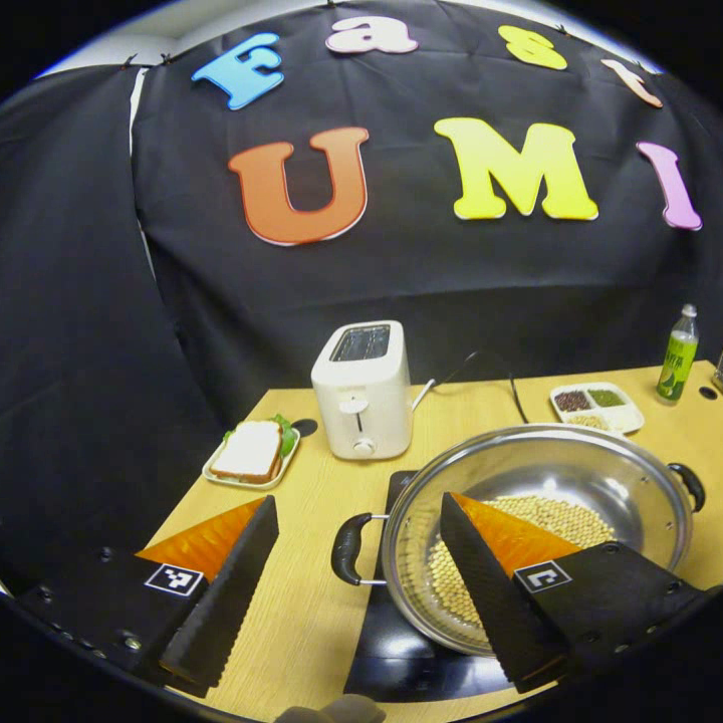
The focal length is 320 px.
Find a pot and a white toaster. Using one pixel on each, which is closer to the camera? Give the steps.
Pot: pixel (569, 463), depth ≈ 27.3 cm
White toaster: pixel (359, 370), depth ≈ 39.9 cm
Compare the depths: 27.3 < 39.9
Answer: pot
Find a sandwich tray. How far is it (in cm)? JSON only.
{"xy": [221, 480], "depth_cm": 39.2}
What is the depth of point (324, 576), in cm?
26.4
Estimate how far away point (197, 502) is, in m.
0.367
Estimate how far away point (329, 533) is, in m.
0.324
